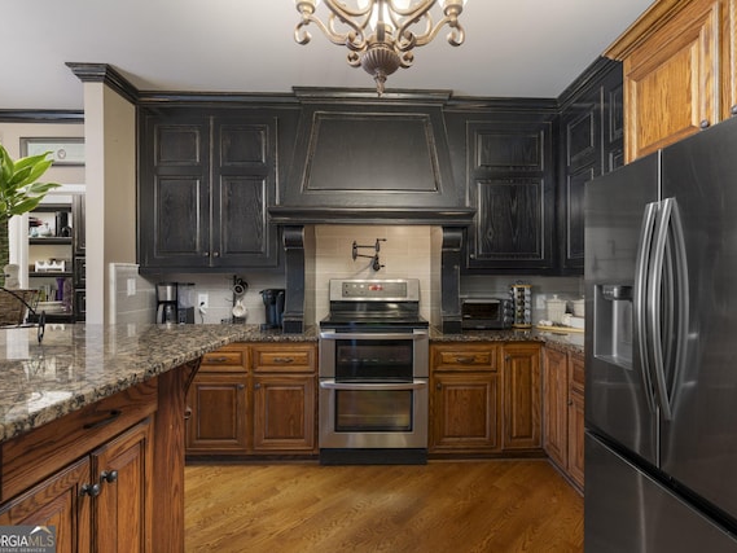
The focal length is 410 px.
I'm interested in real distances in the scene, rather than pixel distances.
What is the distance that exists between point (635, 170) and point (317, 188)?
2.10m

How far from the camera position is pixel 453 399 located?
2811mm

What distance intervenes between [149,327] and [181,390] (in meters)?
0.41

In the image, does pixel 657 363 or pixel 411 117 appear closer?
pixel 657 363

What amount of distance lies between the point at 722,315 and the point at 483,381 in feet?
6.21

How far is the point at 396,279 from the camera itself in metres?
3.29

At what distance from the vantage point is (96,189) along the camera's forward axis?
8.92 feet

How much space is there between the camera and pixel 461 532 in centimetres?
205

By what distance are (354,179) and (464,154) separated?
2.80 ft

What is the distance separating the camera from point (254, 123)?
10.1 ft

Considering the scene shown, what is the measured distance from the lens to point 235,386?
9.32ft

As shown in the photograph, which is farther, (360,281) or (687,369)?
(360,281)

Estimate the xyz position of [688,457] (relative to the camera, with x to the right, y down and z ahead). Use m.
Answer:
(0.90, 0.51, 1.12)

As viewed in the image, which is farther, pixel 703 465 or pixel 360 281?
pixel 360 281

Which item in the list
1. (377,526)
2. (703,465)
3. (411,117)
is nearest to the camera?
(703,465)

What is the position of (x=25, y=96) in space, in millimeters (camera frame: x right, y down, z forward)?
(-2537, -1335, 3174)

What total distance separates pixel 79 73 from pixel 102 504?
2.72m

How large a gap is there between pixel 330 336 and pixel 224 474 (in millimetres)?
1106

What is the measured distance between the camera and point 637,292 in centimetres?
124

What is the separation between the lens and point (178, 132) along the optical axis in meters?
3.09

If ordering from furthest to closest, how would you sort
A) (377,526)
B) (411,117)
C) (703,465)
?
(411,117), (377,526), (703,465)

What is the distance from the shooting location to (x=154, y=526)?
1.38 metres

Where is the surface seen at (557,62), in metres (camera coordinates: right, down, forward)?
(1.19, -1.35, 2.54)
